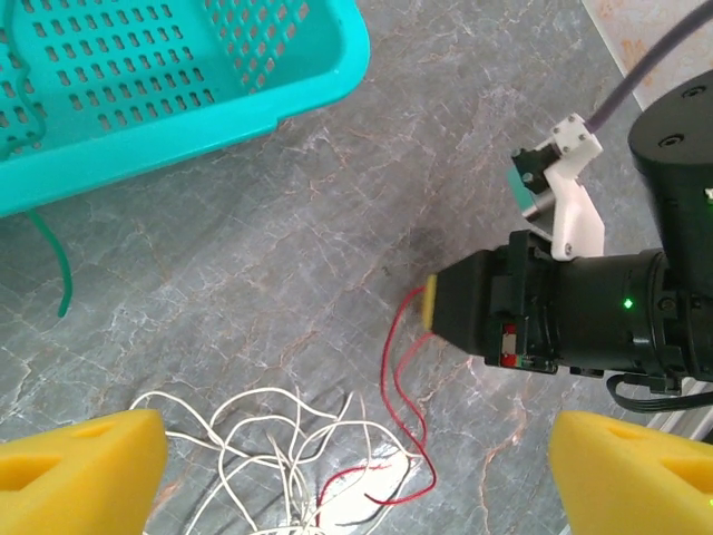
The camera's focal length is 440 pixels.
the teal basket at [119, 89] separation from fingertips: 25.2 cm.
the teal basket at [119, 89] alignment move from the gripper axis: Left by 14.0 cm / up by 5.5 cm.
